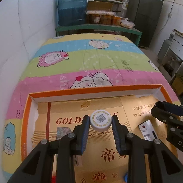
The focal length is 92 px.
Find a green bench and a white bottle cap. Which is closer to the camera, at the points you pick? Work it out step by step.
Green bench: pixel (99, 27), depth ≈ 63.1 cm
White bottle cap: pixel (101, 121), depth ≈ 11.5 cm
Compare the depths: 11.5 < 63.1
Closer to the camera: white bottle cap
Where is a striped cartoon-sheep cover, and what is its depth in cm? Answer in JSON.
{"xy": [90, 61], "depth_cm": 26.7}
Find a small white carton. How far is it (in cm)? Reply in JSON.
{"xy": [147, 129], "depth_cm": 12.9}
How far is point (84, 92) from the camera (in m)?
0.164
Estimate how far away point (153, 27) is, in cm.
132.4
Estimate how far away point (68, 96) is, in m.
0.163
